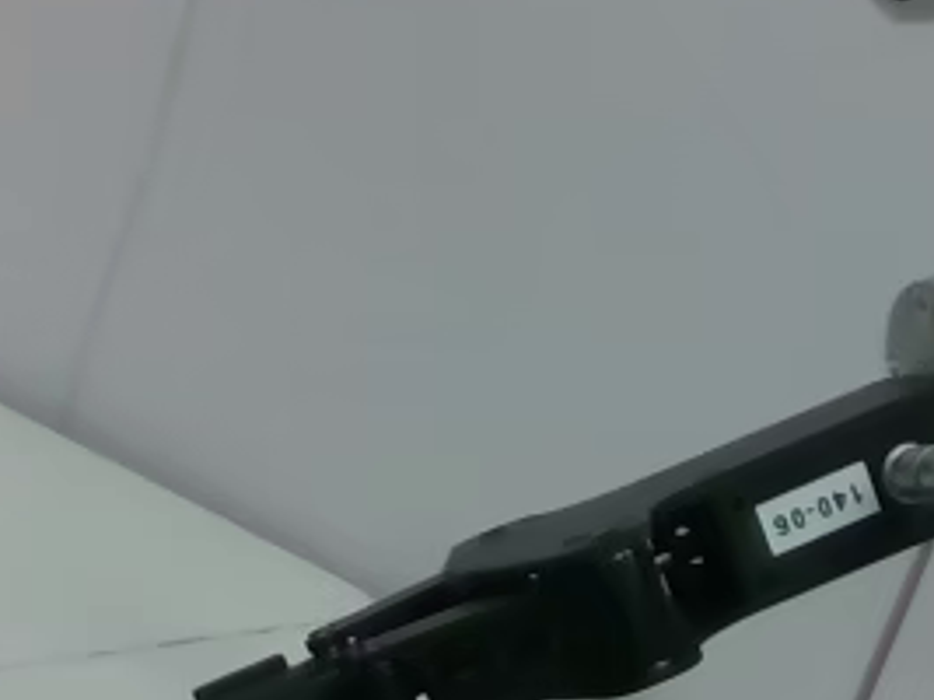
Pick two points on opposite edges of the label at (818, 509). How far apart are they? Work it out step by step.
Real span ~ 2.3 cm
Endpoints: (763, 534), (872, 486)
Span in pixels = sqrt((872 - 763)**2 + (534 - 486)**2) = 119 px
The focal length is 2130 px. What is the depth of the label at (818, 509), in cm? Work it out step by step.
Depth = focal length * real span / span in pixels = 2130 * 2.3 / 119 = 41.2 cm
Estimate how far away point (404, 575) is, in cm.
88.9
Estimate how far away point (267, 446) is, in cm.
91.6
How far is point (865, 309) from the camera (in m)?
0.79
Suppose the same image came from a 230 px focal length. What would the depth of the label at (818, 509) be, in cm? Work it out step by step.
Depth = focal length * real span / span in pixels = 230 * 2.3 / 119 = 4.4 cm
